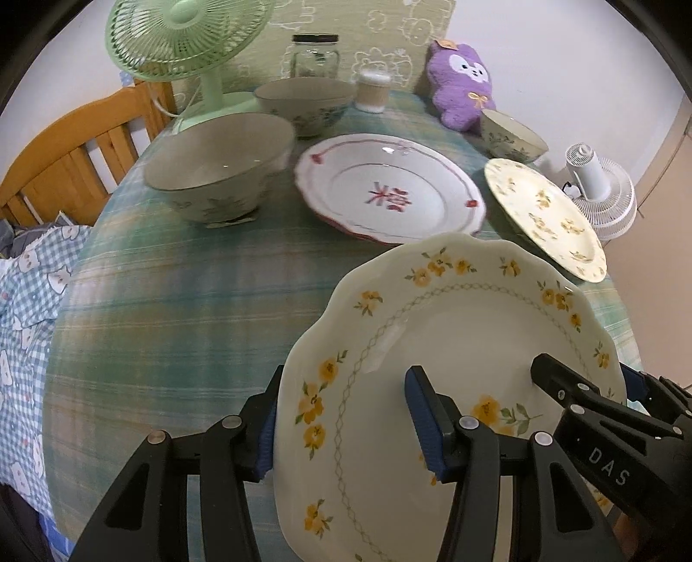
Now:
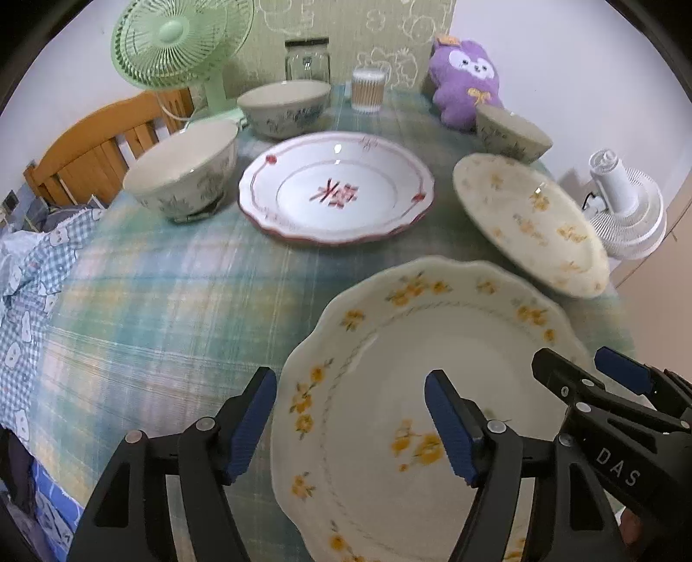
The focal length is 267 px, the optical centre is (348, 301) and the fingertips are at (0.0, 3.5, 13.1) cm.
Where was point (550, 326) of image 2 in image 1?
[575, 310]
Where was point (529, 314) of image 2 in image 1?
[553, 298]
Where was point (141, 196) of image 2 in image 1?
[180, 196]
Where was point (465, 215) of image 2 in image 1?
[505, 219]
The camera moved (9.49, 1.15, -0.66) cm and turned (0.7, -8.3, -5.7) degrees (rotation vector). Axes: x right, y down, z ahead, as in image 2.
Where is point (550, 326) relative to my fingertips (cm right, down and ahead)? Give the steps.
Same point in image 1: (575, 310)
Lens distortion: too large to triangulate
Depth: about 15.1 cm
Right of the camera: about 14.6 cm
Down from the camera: about 1.8 cm
Offset = (right, down, depth) - fingertips = (14.6, 1.8, 15.1) - (0.0, 3.5, 13.1) = (14.6, -1.7, 2.0) cm
Between the fingers? no
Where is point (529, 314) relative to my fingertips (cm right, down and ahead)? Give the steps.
Same point in image 1: (553, 298)
Lens distortion: too large to triangulate
Depth: about 15.9 cm
Right of the camera: about 13.0 cm
Down from the camera: about 0.9 cm
Offset = (right, down, depth) - fingertips = (13.0, 0.9, 15.9) - (0.0, 3.5, 13.1) = (13.0, -2.6, 2.8) cm
Between the fingers? no
